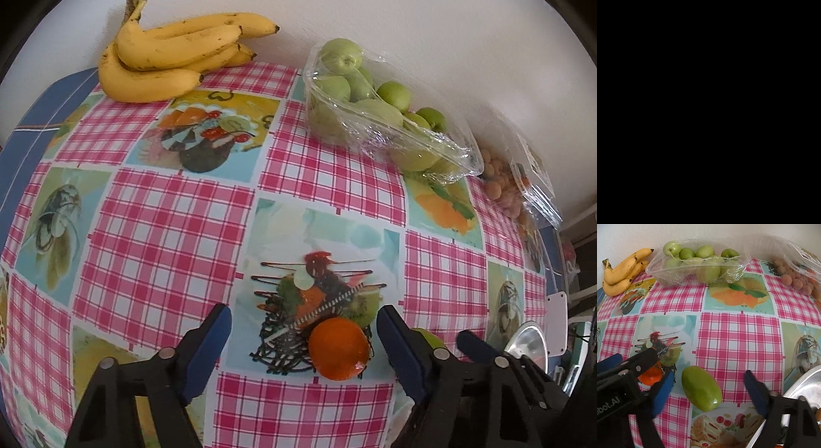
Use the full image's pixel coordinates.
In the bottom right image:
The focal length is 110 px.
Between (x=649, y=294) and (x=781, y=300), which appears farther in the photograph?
(x=649, y=294)

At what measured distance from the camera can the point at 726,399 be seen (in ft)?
0.395

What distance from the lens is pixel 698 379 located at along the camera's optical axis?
0.345 ft

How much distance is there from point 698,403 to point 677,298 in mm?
169

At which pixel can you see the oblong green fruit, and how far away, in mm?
[701,388], 100 mm

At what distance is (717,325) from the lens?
6.21 inches

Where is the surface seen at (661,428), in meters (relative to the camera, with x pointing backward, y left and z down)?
(-0.108, 0.070, 0.135)

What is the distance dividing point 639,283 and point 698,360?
10.54 inches

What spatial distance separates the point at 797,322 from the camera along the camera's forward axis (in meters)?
0.145

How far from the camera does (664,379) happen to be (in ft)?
0.283

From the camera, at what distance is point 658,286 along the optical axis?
215 mm

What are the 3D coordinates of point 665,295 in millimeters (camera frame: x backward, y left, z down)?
(-193, 85, -81)

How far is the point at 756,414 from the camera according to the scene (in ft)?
0.353

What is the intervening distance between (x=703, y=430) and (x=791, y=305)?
0.817 feet

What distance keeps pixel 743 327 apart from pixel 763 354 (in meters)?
0.047

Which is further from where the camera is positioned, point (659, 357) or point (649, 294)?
point (649, 294)

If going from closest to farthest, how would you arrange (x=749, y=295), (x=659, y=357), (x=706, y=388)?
(x=706, y=388), (x=659, y=357), (x=749, y=295)

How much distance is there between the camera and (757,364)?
13.2 cm
